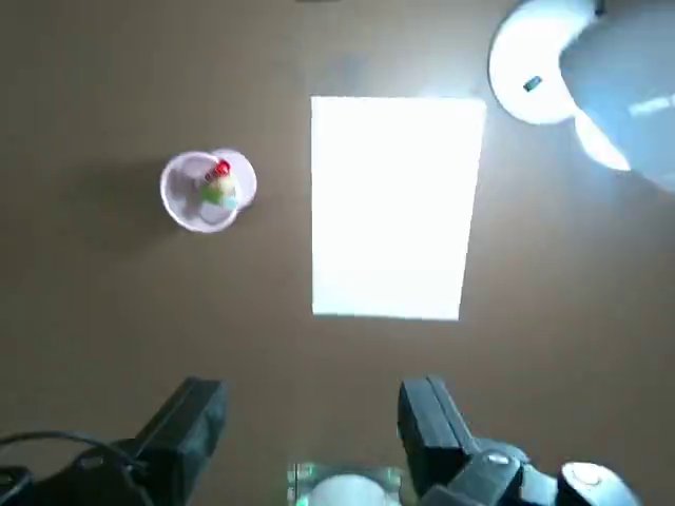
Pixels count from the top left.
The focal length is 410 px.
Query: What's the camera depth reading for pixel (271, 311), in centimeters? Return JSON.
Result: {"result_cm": 60.7}
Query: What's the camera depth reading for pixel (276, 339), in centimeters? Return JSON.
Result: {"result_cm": 62.2}
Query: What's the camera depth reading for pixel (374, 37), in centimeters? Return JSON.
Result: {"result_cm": 48.1}
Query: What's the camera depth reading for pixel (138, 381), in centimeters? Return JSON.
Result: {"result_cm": 66.0}
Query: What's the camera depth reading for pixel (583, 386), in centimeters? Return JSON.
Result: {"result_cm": 62.6}
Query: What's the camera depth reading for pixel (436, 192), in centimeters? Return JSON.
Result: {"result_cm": 53.7}
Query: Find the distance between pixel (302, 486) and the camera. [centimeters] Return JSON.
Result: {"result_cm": 72.0}
